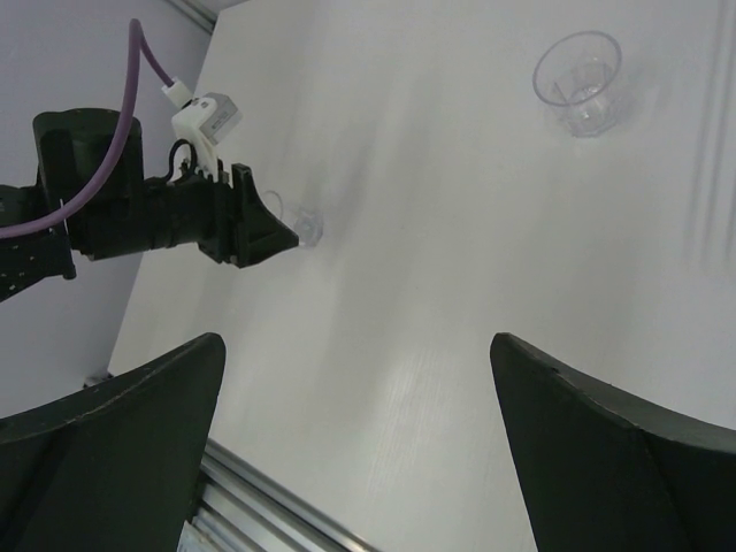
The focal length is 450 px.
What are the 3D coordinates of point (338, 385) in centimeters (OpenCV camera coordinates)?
(-3.2, 11.6, 49.5)

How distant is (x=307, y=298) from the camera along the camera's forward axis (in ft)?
1.81

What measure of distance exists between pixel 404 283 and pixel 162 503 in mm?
384

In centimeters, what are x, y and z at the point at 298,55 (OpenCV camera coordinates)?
(-10.4, -33.7, 67.2)

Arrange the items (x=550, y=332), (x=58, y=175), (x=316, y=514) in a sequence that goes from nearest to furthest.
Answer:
(x=58, y=175) < (x=550, y=332) < (x=316, y=514)

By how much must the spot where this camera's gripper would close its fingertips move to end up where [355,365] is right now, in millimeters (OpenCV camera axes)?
(-9, 72, 339)

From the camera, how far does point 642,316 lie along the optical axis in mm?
344

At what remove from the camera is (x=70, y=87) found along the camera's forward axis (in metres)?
0.73

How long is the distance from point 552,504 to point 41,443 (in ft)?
0.33

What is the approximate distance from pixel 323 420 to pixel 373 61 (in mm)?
447

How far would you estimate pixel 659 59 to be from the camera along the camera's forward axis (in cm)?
37.8

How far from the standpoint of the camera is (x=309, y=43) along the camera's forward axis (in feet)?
2.17

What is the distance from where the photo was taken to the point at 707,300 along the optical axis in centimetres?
32.3

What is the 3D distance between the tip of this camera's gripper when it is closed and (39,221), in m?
0.29

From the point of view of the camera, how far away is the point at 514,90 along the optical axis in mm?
451

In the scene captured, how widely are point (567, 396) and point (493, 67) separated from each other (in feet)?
1.51

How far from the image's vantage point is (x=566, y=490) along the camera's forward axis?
3.75 inches

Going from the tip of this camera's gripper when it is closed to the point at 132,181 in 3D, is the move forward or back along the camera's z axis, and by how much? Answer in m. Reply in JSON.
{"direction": "forward", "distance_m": 0.203}

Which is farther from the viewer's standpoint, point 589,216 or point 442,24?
point 442,24

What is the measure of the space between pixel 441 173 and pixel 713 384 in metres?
0.30

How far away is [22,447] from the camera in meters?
0.06

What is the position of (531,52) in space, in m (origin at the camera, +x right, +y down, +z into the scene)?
(0.165, -0.229, 0.449)

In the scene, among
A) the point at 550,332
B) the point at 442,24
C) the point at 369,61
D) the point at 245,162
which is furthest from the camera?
the point at 245,162

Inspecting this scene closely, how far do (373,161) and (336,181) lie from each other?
56 millimetres

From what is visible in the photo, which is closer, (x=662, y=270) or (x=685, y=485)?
(x=685, y=485)

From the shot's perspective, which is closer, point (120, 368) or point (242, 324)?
point (242, 324)

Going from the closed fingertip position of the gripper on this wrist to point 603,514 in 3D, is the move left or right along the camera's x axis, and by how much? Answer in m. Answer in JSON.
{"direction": "right", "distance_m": 0.046}
